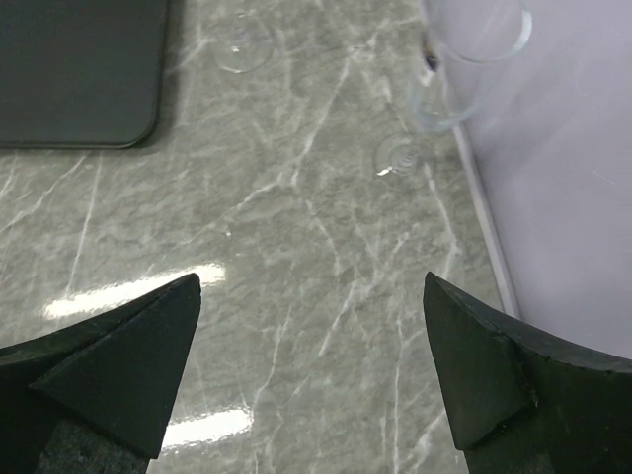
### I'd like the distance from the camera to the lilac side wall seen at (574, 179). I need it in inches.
Roughly 11.8 in

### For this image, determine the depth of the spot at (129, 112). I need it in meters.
Roughly 0.433 m

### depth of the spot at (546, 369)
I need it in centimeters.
Roughly 6.5 cm

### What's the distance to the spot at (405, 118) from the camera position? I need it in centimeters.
Roughly 42.6 cm

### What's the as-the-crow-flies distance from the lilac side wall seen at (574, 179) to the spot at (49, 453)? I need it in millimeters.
Roughly 346 mm

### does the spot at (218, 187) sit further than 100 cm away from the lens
No

